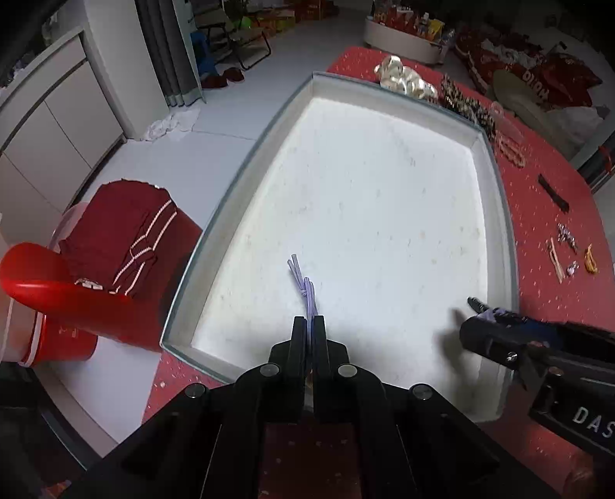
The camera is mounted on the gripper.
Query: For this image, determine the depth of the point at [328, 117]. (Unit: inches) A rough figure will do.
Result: 9 inches
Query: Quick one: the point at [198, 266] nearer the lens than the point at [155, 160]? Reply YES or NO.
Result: YES
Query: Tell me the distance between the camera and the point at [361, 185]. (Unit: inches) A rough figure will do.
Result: 7 inches
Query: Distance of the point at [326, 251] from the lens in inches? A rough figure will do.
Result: 6 inches
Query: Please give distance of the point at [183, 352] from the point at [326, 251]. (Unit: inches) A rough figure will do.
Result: 4 inches
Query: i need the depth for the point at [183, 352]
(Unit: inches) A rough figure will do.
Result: 4 inches
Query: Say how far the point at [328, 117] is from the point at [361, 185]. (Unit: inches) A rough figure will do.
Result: 4 inches
